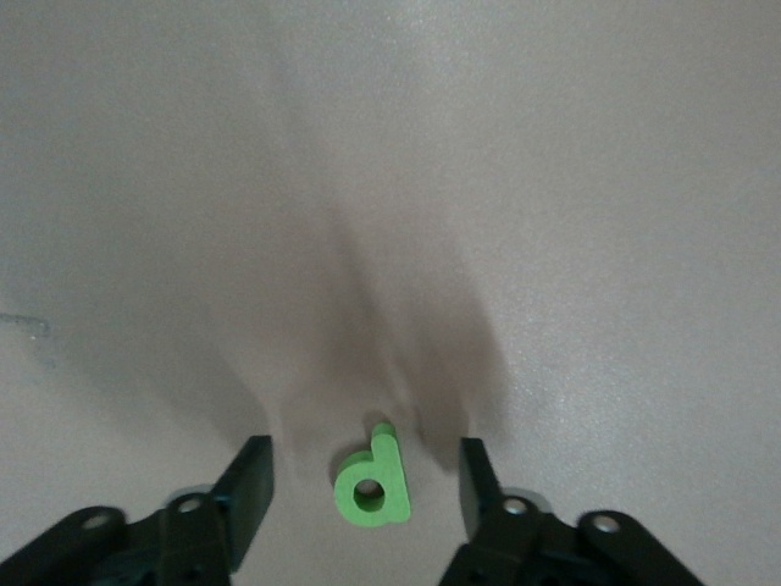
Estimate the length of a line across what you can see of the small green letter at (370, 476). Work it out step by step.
True span ~ 2.2 cm
Edges: (336, 483), (403, 470)
Span in the image = sqrt((403 - 336)**2 + (483 - 470)**2) = 68 px
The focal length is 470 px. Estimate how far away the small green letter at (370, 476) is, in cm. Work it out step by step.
Distance = focal length * true span / span in the image = 470 * 2.2 / 68 = 15.2 cm
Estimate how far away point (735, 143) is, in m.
0.137
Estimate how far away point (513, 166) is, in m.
0.140
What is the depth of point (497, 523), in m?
0.107
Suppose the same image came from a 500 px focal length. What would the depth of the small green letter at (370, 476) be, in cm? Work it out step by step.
Distance = focal length * true span / span in the image = 500 * 2.2 / 68 = 16.2 cm
